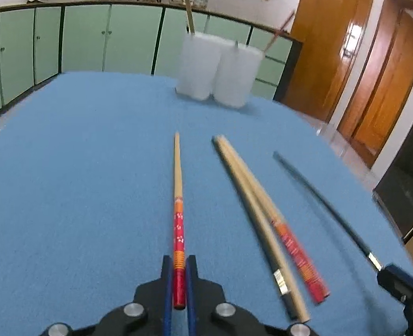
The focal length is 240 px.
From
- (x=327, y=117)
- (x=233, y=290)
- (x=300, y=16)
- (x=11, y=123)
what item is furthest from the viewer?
(x=327, y=117)

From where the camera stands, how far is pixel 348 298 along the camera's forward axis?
173mm

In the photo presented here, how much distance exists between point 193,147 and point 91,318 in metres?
0.23

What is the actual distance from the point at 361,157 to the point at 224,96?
2436 millimetres

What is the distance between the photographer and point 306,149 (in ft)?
1.35

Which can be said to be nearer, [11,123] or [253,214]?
[253,214]

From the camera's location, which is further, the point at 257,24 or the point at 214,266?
the point at 257,24

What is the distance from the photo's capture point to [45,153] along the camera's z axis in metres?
0.22

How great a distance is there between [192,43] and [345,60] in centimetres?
284.5

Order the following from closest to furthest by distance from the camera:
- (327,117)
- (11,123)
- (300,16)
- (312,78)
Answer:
(11,123), (300,16), (312,78), (327,117)

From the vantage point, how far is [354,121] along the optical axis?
8.705 ft

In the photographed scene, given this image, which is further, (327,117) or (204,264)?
(327,117)

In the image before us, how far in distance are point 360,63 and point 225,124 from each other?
2.94m

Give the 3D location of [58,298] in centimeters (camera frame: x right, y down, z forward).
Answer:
(-9.2, 7.9, 11.5)

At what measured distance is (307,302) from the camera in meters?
0.16

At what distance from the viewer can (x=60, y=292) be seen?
0.12 metres

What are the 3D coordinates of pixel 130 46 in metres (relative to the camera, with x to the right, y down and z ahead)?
(-0.627, -1.090, 1.879)

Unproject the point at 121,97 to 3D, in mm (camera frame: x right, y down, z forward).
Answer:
(-143, -126, 390)

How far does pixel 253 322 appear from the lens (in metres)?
0.06

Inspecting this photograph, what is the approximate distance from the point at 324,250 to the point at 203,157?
0.568 ft

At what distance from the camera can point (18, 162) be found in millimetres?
202

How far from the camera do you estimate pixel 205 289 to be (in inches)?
3.37

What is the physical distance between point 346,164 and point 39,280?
2.26 metres
